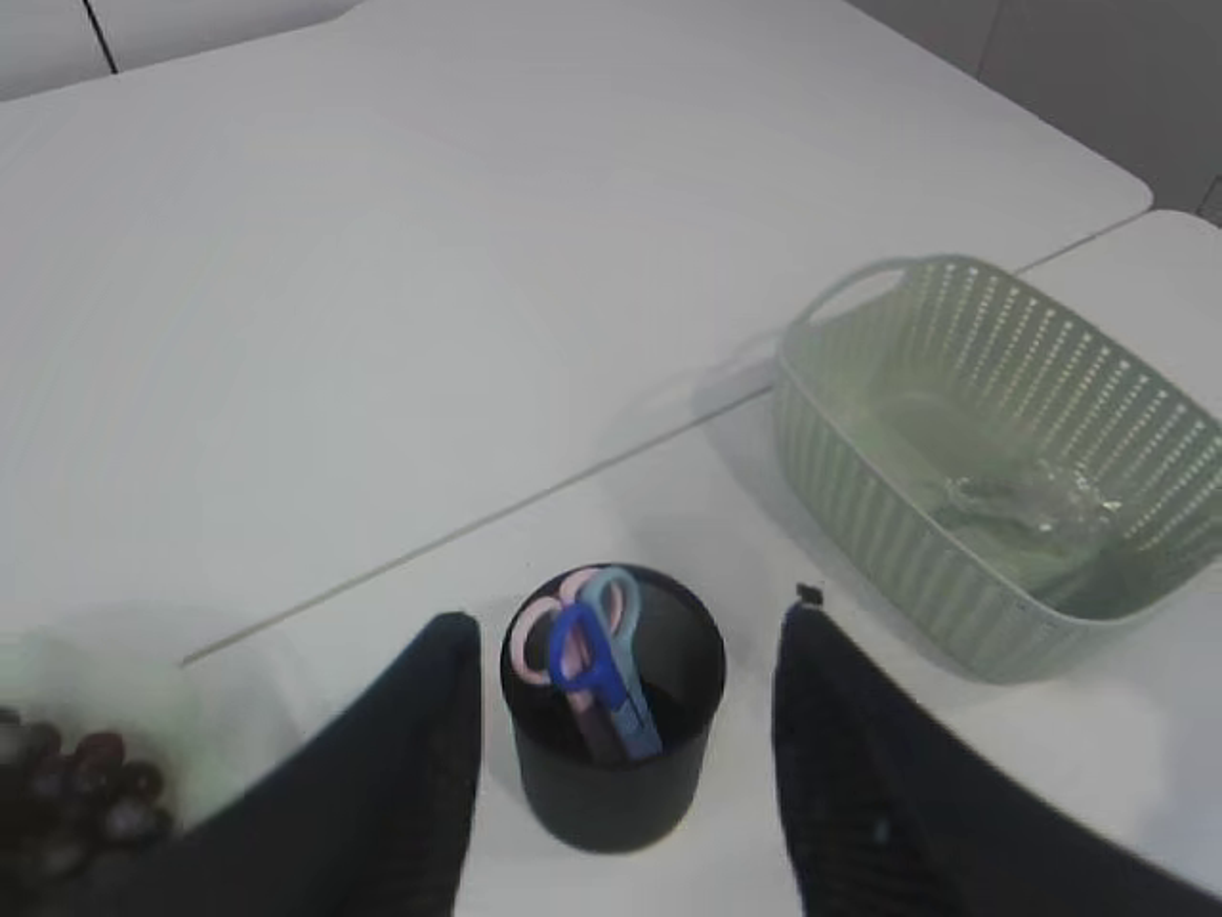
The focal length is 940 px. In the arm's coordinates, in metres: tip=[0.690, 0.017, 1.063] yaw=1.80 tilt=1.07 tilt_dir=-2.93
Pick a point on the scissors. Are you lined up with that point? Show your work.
Scissors: pixel (602, 663)
Spot straight below the gripper: below the picture
Offset right in the picture: about -0.001 m
Offset up in the picture: about 0.105 m
Picture right, in the arm's axes = (cos(yaw), sin(yaw)) = (cos(1.80), sin(1.80)) = (-0.227, 0.974)
Picture up, in the arm's axes = (-sin(yaw), cos(yaw)) = (-0.974, -0.227)
Move = offset right * picture right + offset up * picture up = -0.001 * (-0.227, 0.974) + 0.105 * (-0.974, -0.227) = (-0.102, -0.025) m
New position = tip + move = (0.690, 0.017) + (-0.102, -0.025) = (0.588, -0.008) m
Length of the move = sqrt((-0.102)^2 + (-0.025)^2) = 0.105 m
Lined up (within 0.02 m)? 0.105 >= 0.02, so no
